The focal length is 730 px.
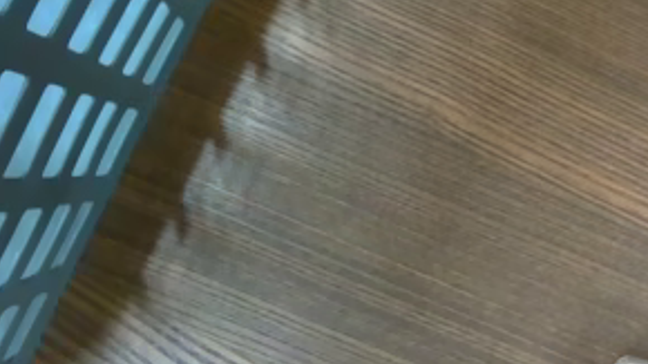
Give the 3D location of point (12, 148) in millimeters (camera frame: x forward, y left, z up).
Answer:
(193, 78, 9)

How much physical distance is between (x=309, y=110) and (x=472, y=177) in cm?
7.3

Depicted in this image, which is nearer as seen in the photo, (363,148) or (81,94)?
(81,94)

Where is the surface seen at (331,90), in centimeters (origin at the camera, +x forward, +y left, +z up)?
(30.6, -0.4, 3.8)

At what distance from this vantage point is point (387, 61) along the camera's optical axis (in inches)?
11.93

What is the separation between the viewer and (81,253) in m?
0.306

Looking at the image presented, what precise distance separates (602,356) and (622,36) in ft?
0.433

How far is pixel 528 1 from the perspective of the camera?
296mm

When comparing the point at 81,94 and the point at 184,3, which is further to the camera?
the point at 184,3

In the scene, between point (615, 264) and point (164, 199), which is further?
point (164, 199)

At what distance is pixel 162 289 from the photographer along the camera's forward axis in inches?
12.26

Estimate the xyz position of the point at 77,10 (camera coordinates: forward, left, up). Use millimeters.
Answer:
(186, 60, 43)

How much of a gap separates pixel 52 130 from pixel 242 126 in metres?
0.109

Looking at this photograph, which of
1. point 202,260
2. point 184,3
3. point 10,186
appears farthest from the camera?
point 202,260

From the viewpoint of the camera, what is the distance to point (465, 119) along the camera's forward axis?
0.297m

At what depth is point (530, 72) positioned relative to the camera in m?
0.294

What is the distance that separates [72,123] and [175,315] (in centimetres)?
11.8

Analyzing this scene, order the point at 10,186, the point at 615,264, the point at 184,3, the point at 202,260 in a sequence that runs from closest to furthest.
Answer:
the point at 10,186 < the point at 184,3 < the point at 615,264 < the point at 202,260

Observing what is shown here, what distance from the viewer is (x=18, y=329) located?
262 millimetres

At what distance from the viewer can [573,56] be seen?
29.2 centimetres

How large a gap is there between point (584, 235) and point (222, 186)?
151 millimetres

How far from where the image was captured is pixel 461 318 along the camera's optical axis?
293 millimetres

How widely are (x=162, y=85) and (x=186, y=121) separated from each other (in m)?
0.036
